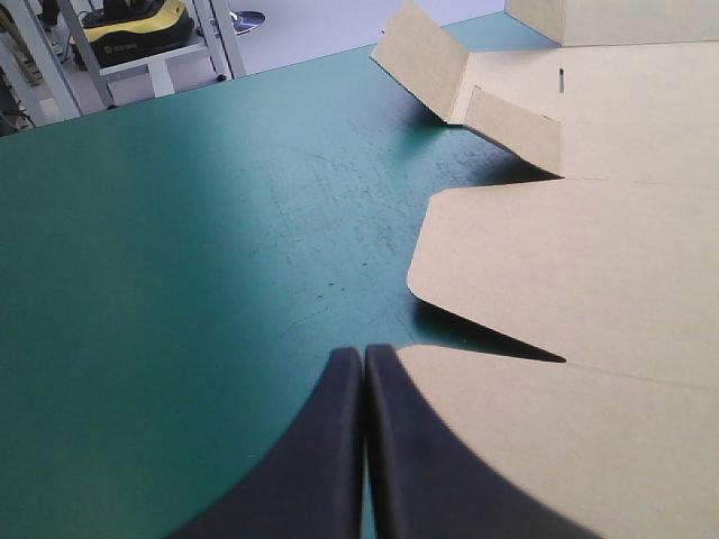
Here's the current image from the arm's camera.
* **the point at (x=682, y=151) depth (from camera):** 18.1 inches
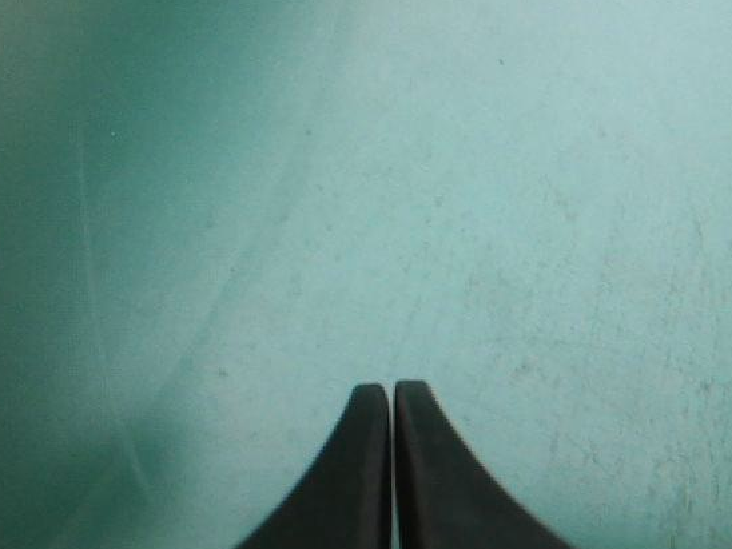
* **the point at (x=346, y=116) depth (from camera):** 9.6 inches
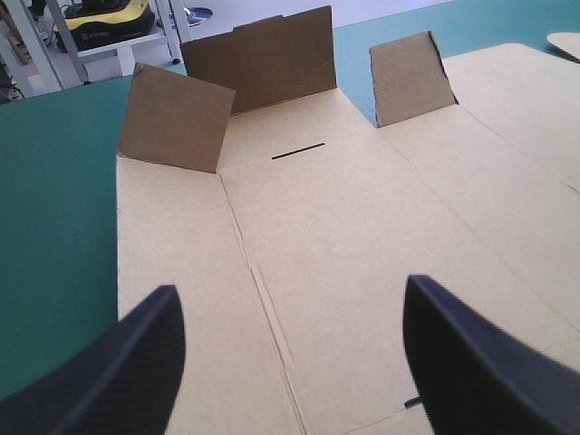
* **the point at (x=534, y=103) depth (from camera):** 19.7 inches
